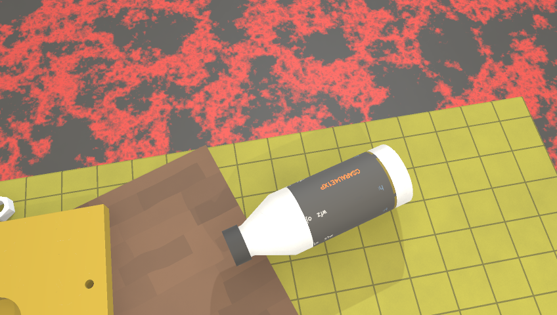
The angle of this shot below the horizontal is 66°.
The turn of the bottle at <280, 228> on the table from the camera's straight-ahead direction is 65°.
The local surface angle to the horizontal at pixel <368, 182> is 9°.
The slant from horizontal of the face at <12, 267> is 0°.
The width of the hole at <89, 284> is 0.7 cm.
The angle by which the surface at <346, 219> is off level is 55°.
